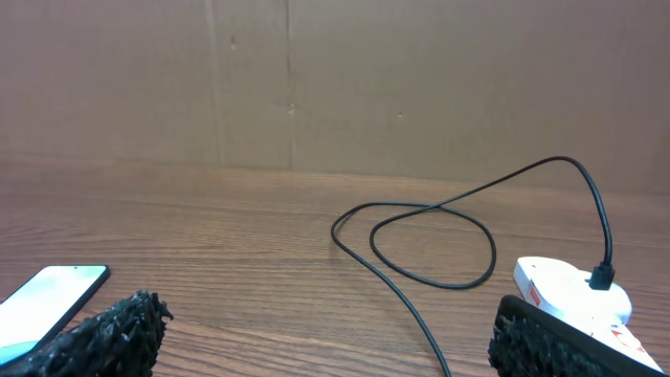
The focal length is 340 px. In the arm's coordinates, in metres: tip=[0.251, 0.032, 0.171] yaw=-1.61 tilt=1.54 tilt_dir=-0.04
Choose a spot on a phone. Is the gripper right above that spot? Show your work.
Phone: pixel (43, 305)
Spot straight below the gripper: below the image
Offset right in the image ≈ -0.281 m
Offset up in the image ≈ 0.170 m
Image right, in the arm's axes = (cos(yaw), sin(yaw)) = (cos(-1.61), sin(-1.61)) = (-0.039, -0.999)
Image up, in the arm's axes = (-sin(yaw), cos(yaw)) = (0.999, -0.039)
Move = offset right × image right + offset up × image up = -0.281 × (-0.039, -0.999) + 0.170 × (0.999, -0.039) = (0.181, 0.274) m
New position = tip + move = (0.251, 0.032) + (0.181, 0.274) = (0.432, 0.306) m
Length of the move = √(0.181² + 0.274²) = 0.328 m
Lined up (within 0.02 m)? 0.328 ≥ 0.02, so no
